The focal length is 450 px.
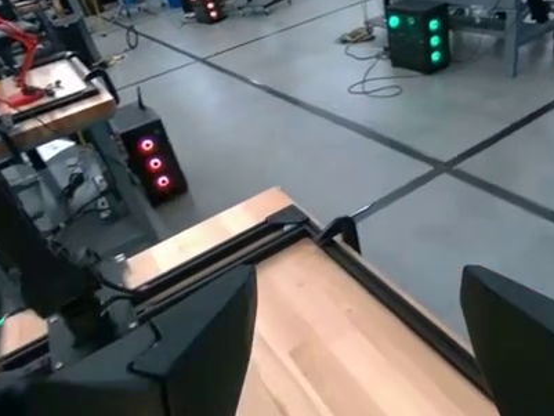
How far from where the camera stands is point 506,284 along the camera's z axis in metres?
0.088

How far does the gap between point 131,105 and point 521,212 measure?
2272 mm

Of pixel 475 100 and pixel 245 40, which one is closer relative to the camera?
pixel 475 100

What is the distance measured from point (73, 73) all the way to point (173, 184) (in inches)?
31.80

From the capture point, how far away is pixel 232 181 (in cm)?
277.6

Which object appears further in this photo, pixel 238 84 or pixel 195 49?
pixel 195 49

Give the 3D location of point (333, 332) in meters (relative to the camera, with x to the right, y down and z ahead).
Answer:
(0.078, 0.169, 0.604)

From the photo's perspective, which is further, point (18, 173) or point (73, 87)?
point (18, 173)

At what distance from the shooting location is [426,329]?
55.7cm

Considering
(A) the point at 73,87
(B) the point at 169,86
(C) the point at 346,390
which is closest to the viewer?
(C) the point at 346,390

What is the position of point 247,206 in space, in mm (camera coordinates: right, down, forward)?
(-56, -3, 910)

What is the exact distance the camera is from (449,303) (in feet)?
5.331

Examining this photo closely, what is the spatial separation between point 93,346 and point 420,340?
1.514 feet

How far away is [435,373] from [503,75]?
3.207 meters

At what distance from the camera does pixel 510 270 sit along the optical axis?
5.501ft

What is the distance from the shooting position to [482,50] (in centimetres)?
355.5

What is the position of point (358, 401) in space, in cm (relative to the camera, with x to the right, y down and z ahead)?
(9.6, 22.6, 51.4)

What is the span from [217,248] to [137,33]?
22.121 feet

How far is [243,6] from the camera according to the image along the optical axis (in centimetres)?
636.3

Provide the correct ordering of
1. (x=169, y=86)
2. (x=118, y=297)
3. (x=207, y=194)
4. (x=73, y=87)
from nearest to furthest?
1. (x=118, y=297)
2. (x=73, y=87)
3. (x=207, y=194)
4. (x=169, y=86)

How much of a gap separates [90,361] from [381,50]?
4448mm

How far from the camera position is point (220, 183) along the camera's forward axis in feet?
9.162

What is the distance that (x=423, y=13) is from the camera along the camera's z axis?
322.8 centimetres
